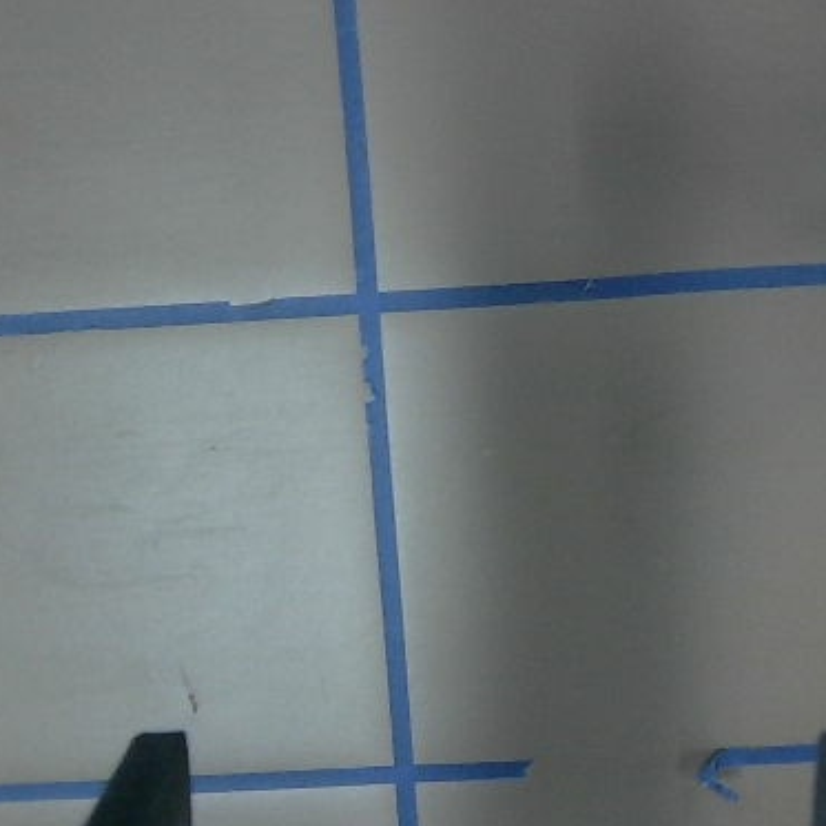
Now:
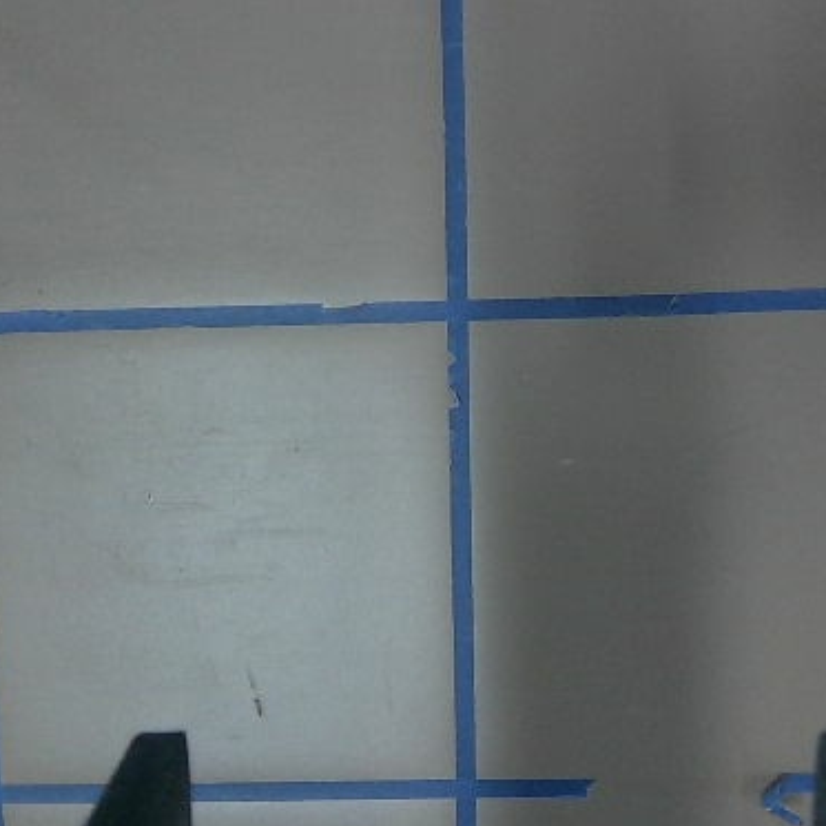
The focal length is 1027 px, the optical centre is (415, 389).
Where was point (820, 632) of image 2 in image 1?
[748, 610]
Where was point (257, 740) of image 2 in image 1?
[193, 735]
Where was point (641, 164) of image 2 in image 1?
[550, 145]
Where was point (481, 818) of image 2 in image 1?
[422, 802]
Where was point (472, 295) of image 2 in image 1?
[382, 287]
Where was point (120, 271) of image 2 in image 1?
[21, 275]
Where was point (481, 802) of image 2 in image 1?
[421, 787]
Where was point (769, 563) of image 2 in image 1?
[695, 544]
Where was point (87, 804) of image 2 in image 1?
[29, 803]
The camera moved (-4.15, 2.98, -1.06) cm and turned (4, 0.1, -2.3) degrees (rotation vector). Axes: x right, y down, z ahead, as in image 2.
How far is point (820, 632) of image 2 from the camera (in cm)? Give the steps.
Same point in image 1: (748, 610)
Lens distortion: small
Without the rotation = (748, 610) rotated by (-4, -0.1, 2.3) degrees = (741, 700)
Disparity in x = 741 - 820 = -79 px
Pixels from centre = 741 - 415 = 326 px
Depth = (focal length * move right - pixels from centre * move ahead) / disparity = (1027 * (-4.15) - 326 * (-1.06)) / (-79) = (-4262.05 - (-345.56)) / (-79) = -3916.49 / (-79) = 49.6 cm
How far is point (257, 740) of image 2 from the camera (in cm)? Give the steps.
Same point in image 1: (193, 735)
Lens distortion: small
Without the rotation = (193, 735) rotated by (-4, -0.1, 2.3) degrees = (170, 807)
Disparity in x = 170 - 257 = -87 px
Pixels from centre = 170 - 415 = -245 px
Depth = (focal length * move right - pixels from centre * move ahead) / disparity = (1027 * (-4.15) - (-245) * (-1.06)) / (-87) = (-4262.05 - 259.7) / (-87) = -4521.75 / (-87) = 52.0 cm
